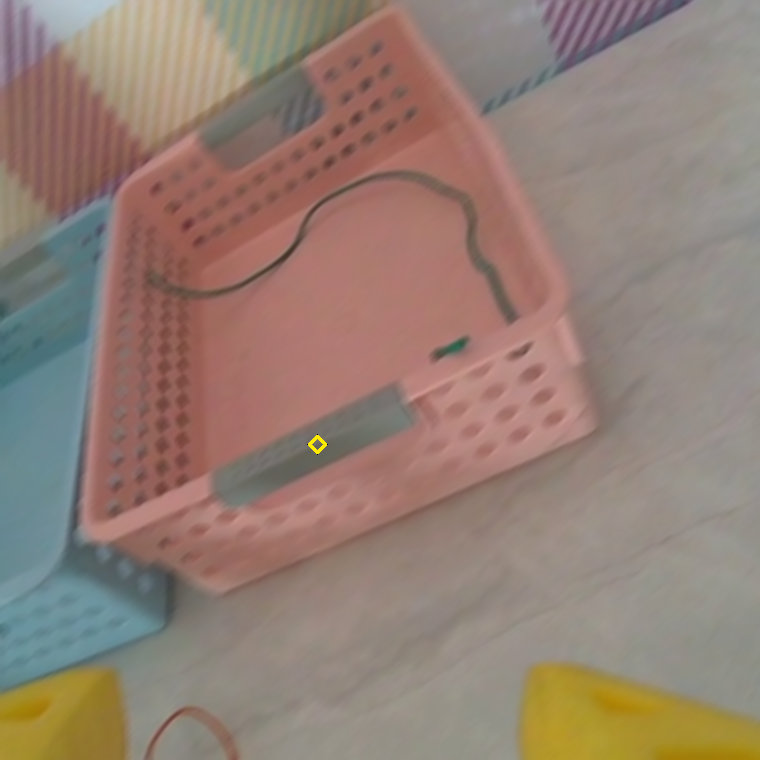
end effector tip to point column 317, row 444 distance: 0.180 metres
